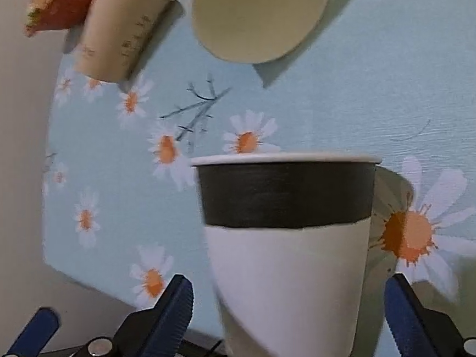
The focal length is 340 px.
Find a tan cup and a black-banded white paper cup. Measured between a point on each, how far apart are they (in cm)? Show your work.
Tan cup: pixel (126, 11), depth: about 21.4 cm
Black-banded white paper cup: pixel (284, 219), depth: about 10.3 cm
Gap across the image: about 19.7 cm
Depth gap = 21.4 - 10.3 = 11.1 cm
Total distance = sqrt(gap across the image^2 + depth gap^2) = sqrt(19.7^2 + 11.1^2) = 22.6 cm
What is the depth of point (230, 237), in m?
0.110
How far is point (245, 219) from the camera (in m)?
0.106
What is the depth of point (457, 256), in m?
0.130
